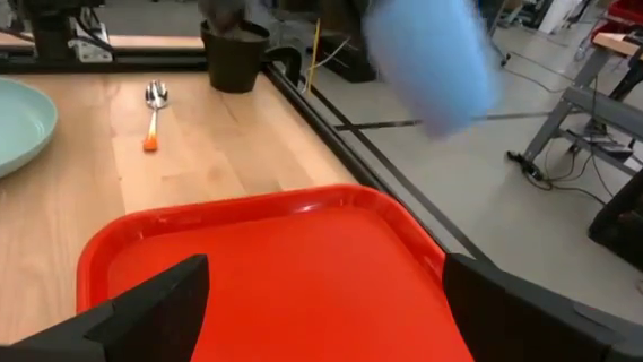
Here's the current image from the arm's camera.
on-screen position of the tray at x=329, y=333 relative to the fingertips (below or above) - below
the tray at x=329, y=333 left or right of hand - right
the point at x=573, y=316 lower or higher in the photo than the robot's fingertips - lower
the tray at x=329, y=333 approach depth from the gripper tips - 6.5in
